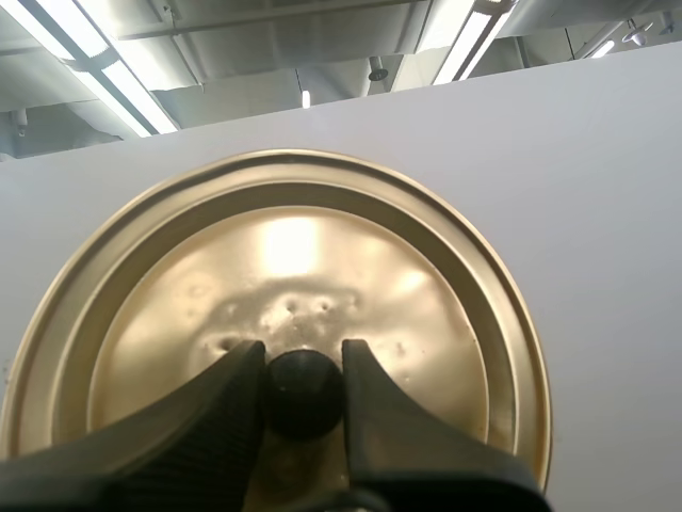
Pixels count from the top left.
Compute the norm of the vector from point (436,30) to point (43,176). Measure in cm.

221 cm

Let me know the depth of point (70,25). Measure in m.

1.73 m

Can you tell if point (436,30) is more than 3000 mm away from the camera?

No

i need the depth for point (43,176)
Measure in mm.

437 mm

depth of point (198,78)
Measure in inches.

96 in

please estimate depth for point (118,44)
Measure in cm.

210 cm

